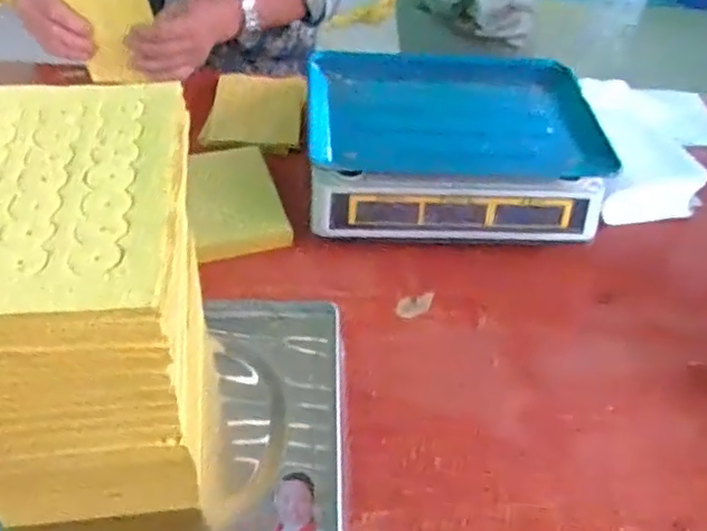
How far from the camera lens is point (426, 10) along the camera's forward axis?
1.70 meters

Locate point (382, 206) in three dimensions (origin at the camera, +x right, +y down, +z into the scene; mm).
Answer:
(30, -62, 688)

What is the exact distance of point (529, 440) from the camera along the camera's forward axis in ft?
1.84

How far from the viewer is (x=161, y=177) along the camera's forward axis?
314 millimetres

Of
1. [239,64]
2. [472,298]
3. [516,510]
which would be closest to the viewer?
[516,510]

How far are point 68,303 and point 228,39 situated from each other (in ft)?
2.36

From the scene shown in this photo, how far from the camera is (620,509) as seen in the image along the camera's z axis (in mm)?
526

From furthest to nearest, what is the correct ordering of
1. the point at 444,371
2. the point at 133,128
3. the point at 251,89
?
1. the point at 251,89
2. the point at 444,371
3. the point at 133,128

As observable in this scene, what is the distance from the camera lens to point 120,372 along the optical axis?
11.46 inches

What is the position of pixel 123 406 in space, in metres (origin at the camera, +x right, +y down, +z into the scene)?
(-0.109, 0.067, 0.310)

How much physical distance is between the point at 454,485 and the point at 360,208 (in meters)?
0.29

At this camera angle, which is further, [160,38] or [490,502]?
[160,38]

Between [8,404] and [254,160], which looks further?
[254,160]

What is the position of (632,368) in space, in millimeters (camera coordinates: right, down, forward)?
(264, 97, 618)

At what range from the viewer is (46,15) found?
31.93 inches

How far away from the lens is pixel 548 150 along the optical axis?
71.6 cm

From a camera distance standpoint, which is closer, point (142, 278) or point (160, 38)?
point (142, 278)

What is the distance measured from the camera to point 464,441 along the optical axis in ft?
1.86

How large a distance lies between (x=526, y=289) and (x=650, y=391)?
6.06 inches

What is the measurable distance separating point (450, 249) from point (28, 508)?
48.3 centimetres

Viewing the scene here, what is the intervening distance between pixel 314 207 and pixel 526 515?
1.178 feet

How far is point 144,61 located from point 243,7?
0.16 meters

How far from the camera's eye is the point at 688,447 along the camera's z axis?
0.56 meters
